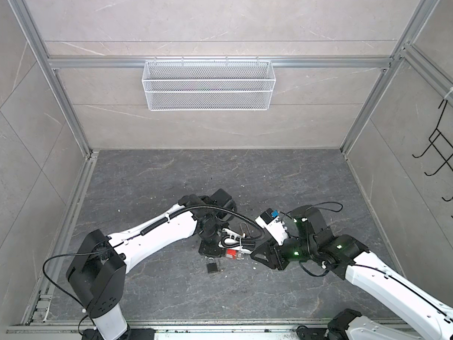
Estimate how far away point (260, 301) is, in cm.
82.5
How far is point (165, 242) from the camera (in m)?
0.535
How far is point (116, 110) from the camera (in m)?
1.105
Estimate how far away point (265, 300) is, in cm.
82.9
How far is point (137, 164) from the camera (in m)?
1.188
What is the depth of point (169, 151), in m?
1.232
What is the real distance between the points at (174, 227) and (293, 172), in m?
0.767
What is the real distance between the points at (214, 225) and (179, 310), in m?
0.348
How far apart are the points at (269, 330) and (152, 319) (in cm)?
34.4
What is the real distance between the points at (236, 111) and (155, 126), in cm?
35.6
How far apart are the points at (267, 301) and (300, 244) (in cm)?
27.6
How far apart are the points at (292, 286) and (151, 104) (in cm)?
77.7
